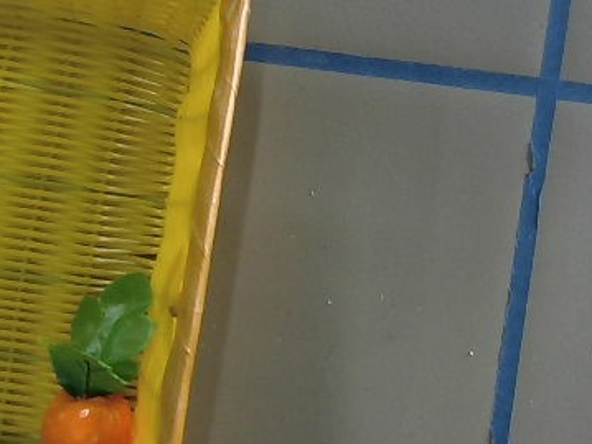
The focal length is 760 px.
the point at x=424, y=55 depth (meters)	0.387
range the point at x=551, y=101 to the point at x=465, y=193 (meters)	0.064
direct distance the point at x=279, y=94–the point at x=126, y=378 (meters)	0.160
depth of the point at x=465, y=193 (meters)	0.385
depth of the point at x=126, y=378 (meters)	0.379
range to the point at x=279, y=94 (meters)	0.397
